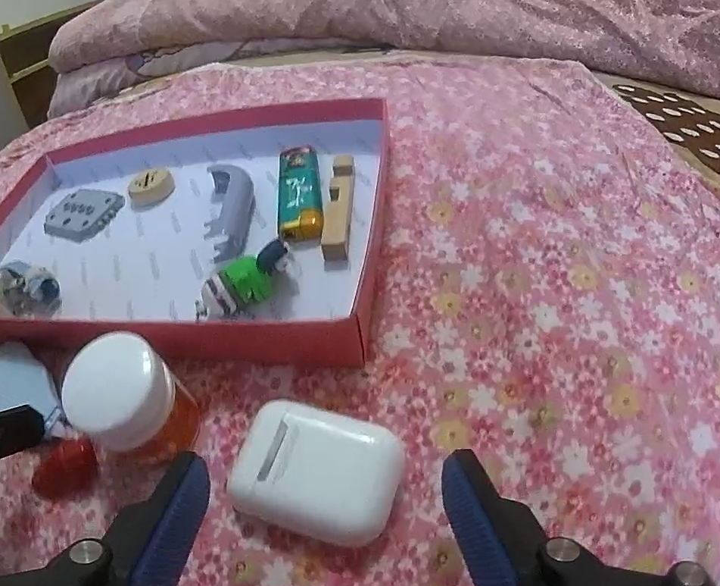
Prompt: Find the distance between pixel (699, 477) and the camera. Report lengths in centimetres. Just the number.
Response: 12.8

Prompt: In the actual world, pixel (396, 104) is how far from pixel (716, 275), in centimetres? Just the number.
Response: 24.6

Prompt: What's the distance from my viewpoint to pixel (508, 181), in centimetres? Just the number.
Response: 22.8

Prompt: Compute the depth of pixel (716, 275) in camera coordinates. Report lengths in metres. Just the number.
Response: 0.190

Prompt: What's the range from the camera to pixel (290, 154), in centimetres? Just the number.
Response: 27.4

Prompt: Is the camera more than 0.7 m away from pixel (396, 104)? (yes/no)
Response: no

